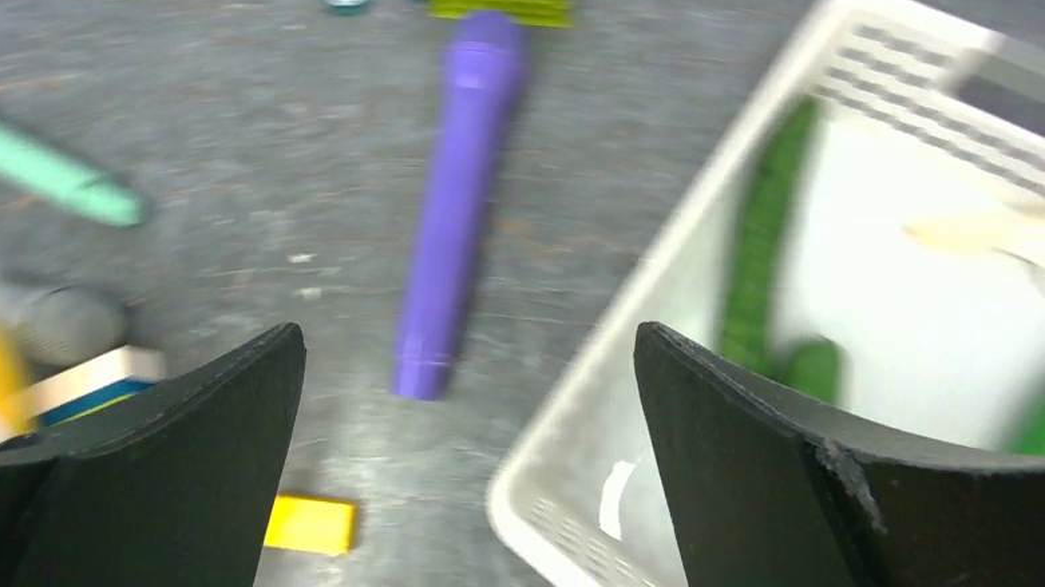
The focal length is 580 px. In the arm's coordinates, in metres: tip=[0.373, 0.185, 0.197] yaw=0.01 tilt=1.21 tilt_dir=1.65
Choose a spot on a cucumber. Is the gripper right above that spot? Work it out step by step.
Cucumber: pixel (810, 376)
Going straight down, the gripper lands at: (531, 398)
Error right in the image ≈ 0.135 m
Error up in the image ≈ 0.005 m
Image right, in the arm's axes = (cos(yaw), sin(yaw)) = (cos(0.01), sin(0.01)) = (1.000, 0.010)
Image up, in the arm's axes = (-sin(yaw), cos(yaw)) = (-0.010, 1.000)
Move = error right × image right + error up × image up = 0.135 × (1.000, 0.010) + 0.005 × (-0.010, 1.000) = (0.135, 0.006) m
Goal = tip + move = (0.373, 0.185) + (0.135, 0.006) = (0.508, 0.191) m
Distance to move = √(0.135² + 0.006²) = 0.135 m
Lined up (within 0.02 m)? 0.135 ≥ 0.02, so no
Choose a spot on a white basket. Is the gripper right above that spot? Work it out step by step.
White basket: pixel (881, 52)
Going straight down, the gripper lands at: (531, 398)
Error right in the image ≈ 0.179 m
Error up in the image ≈ 0.154 m
Image right, in the arm's axes = (cos(yaw), sin(yaw)) = (cos(0.01), sin(0.01)) = (1.000, 0.010)
Image up, in the arm's axes = (-sin(yaw), cos(yaw)) = (-0.010, 1.000)
Move = error right × image right + error up × image up = 0.179 × (1.000, 0.010) + 0.154 × (-0.010, 1.000) = (0.177, 0.156) m
Goal = tip + move = (0.373, 0.185) + (0.177, 0.156) = (0.550, 0.341) m
Distance to move = √(0.177² + 0.156²) = 0.236 m
Lined up (within 0.02 m)? 0.236 ≥ 0.02, so no
